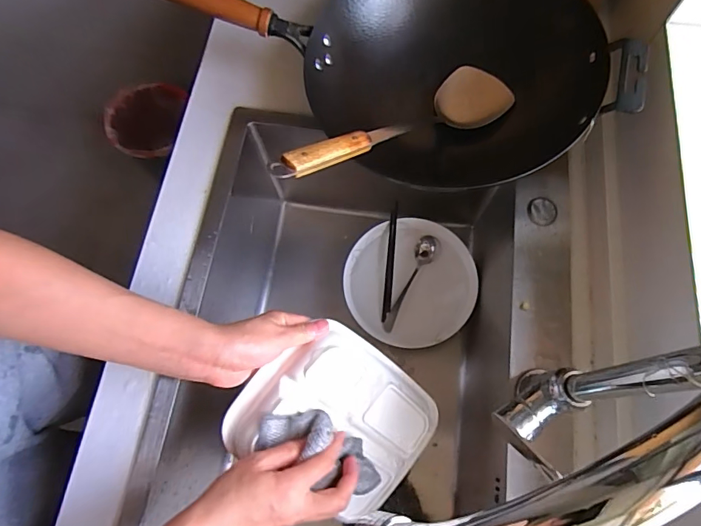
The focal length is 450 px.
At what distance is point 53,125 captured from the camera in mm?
1481

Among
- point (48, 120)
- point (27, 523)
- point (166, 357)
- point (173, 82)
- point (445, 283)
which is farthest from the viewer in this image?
point (48, 120)

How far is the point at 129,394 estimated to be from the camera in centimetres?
49.3

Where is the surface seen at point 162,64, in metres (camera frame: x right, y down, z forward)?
(-0.500, -0.535, 1.253)

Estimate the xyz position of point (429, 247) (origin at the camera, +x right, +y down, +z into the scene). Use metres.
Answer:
(0.125, -0.024, 0.689)

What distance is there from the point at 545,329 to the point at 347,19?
0.45 m

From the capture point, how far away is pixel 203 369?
0.42 metres

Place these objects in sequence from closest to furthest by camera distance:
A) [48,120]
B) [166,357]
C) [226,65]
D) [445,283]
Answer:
1. [166,357]
2. [226,65]
3. [445,283]
4. [48,120]

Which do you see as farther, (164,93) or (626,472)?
(164,93)

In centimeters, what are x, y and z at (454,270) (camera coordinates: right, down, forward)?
(16.4, 1.2, 68.5)

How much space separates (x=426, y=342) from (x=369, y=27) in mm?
435

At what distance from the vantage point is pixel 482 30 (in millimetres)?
549

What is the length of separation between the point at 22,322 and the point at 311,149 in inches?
10.84

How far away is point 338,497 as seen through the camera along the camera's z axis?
0.43 metres

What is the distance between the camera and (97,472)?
46.5cm

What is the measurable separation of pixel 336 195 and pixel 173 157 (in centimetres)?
25.6

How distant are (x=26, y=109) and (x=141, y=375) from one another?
1.40 metres

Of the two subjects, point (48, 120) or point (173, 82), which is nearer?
point (173, 82)

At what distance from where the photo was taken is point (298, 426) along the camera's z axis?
458 millimetres

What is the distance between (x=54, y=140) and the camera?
1.48m

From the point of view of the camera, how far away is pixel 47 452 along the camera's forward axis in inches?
23.10

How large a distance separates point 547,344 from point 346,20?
0.47 meters
